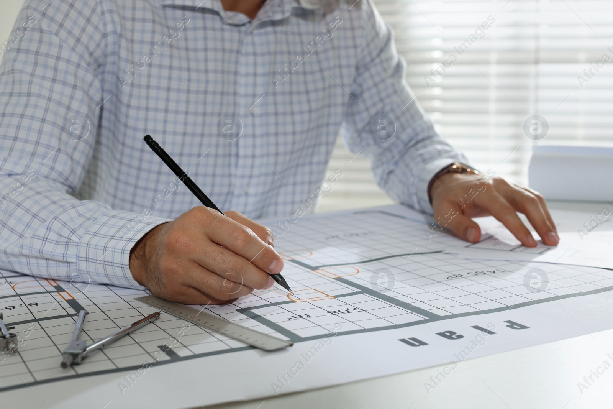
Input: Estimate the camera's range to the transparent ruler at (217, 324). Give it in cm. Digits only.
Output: 50
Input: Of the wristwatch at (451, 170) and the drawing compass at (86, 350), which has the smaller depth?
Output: drawing compass
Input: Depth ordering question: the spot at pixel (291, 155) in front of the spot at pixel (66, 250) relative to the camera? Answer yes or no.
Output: No
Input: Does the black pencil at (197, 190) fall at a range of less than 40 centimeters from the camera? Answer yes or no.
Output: No
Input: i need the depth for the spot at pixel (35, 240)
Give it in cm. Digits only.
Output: 61
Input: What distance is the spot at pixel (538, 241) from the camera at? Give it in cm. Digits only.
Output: 71
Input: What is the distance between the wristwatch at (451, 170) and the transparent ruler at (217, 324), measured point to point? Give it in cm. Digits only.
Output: 46
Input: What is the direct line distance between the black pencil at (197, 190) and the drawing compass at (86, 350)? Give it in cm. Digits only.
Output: 19
